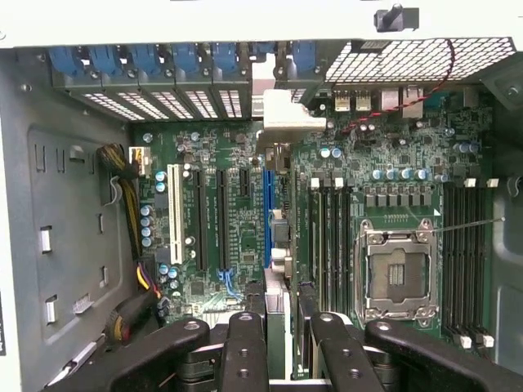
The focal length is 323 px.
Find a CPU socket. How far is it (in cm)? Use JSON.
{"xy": [395, 274], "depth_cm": 28.8}
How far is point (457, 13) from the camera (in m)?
0.135
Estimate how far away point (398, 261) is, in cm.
28.8
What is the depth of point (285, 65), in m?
0.174
